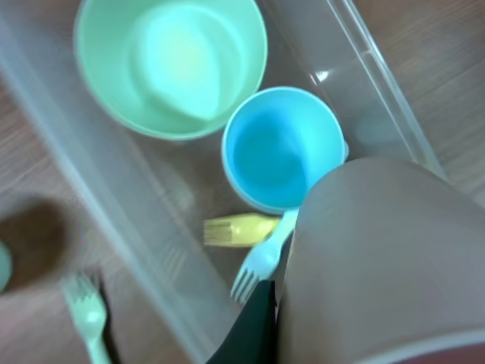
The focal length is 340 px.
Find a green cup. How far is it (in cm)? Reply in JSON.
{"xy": [171, 43], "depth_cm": 25.3}
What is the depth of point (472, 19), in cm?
29.8
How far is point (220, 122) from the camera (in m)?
0.236
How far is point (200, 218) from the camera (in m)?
0.281
